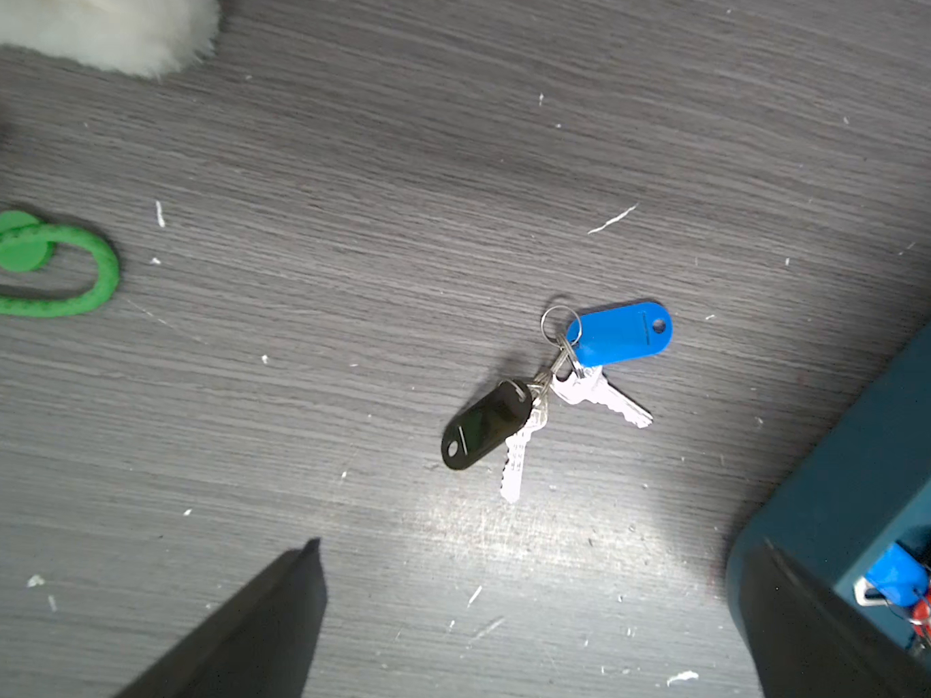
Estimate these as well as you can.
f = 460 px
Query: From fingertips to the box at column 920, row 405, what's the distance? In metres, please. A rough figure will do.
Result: It measures 0.18 metres.
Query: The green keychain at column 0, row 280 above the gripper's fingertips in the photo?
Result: Yes.
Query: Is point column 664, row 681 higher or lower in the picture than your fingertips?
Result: Point column 664, row 681 is lower in the picture.
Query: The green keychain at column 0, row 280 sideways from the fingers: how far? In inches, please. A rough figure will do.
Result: Around 8 inches left.
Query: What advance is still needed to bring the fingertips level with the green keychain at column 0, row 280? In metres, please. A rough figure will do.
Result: 0.11 metres.
